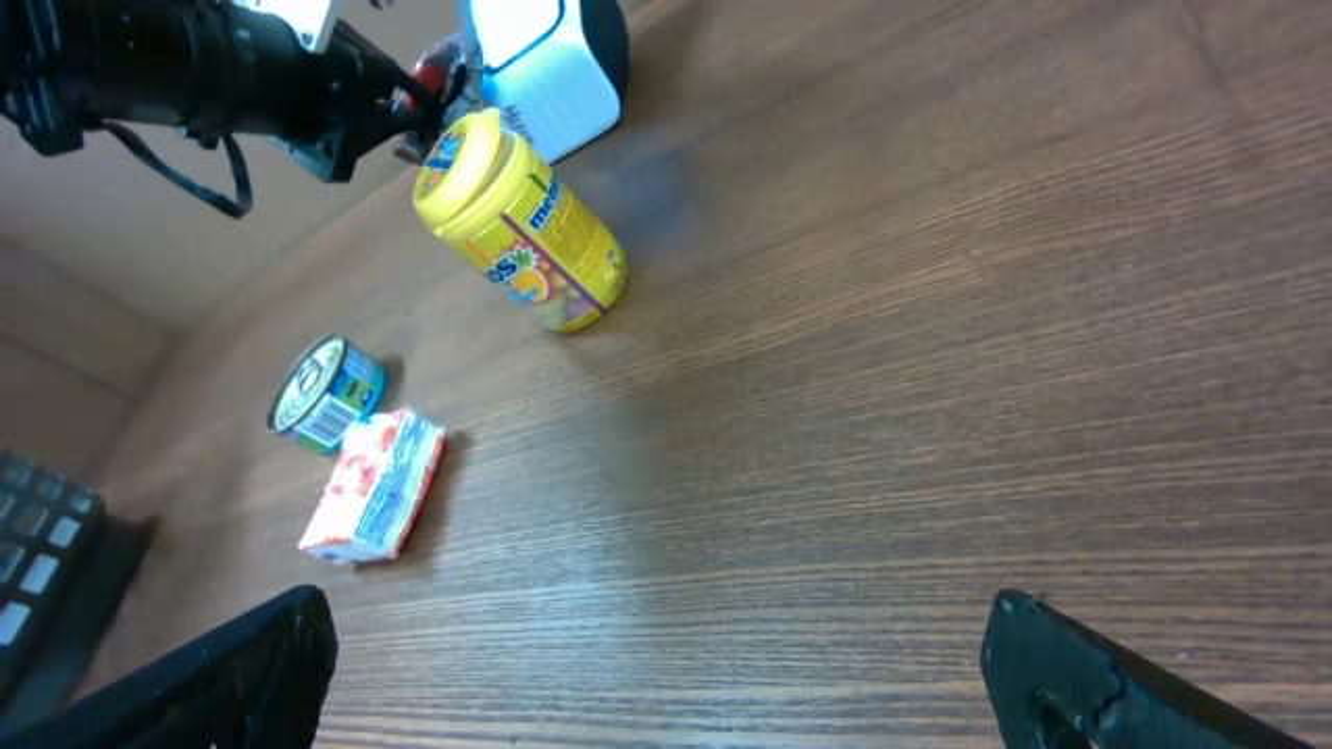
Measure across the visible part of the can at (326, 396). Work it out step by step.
Actual span ≈ 6.6 cm
Edge pixels: (295, 441), (359, 349)
Apparent span = √((359 - 295)² + (441 - 349)²) = 112 px
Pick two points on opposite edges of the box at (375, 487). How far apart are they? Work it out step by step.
Actual span ≈ 4.5 cm
Edge pixels: (334, 470), (418, 506)
Apparent span = √((418 - 334)² + (506 - 470)²) = 91 px
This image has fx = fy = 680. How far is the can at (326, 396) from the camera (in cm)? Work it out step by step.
Depth = focal length × actual span / apparent span = 680 × 6.6 / 112 = 40.1 cm
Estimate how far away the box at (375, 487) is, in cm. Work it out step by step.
Depth = focal length × actual span / apparent span = 680 × 4.5 / 91 = 33.6 cm
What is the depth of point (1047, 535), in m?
0.161
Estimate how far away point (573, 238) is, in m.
0.298
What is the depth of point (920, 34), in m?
0.298
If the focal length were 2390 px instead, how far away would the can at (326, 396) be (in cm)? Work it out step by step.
Depth = focal length × actual span / apparent span = 2390 × 6.6 / 112 = 140.8 cm
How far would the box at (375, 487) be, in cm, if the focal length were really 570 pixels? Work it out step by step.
Depth = focal length × actual span / apparent span = 570 × 4.5 / 91 = 28.2 cm
